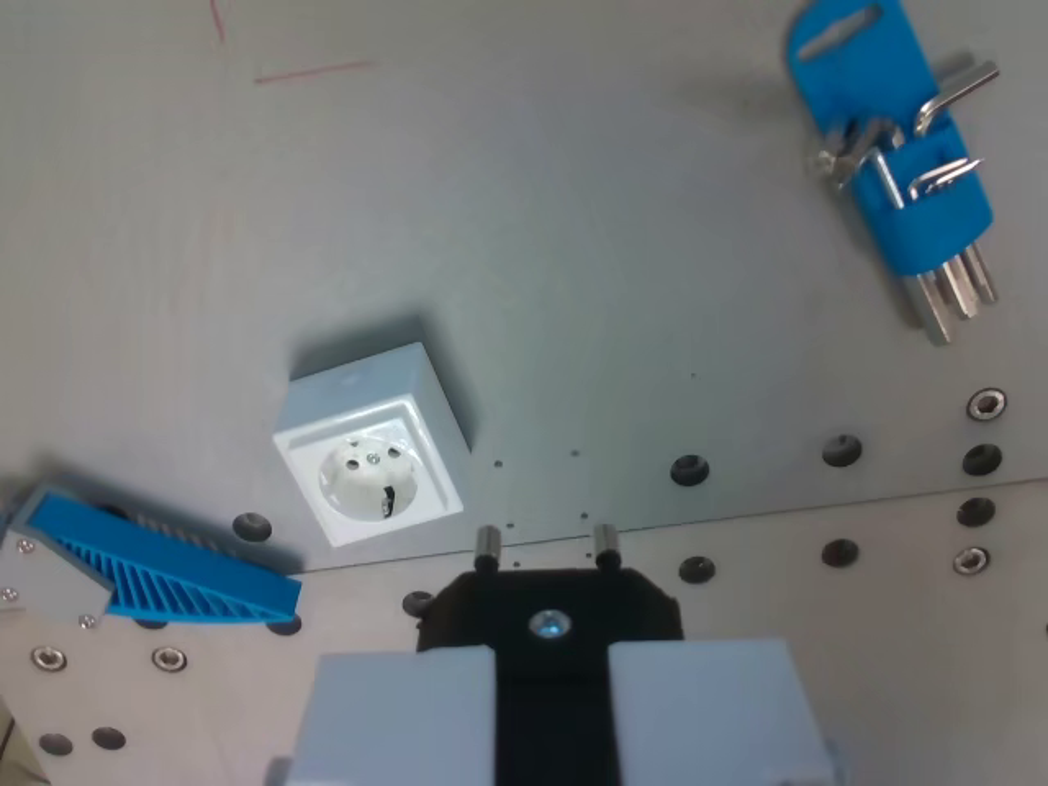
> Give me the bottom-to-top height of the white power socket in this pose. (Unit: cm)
4.8 cm
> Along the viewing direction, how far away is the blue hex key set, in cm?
34.8 cm
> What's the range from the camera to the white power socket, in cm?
39.3 cm
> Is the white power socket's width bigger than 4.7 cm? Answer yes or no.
Yes
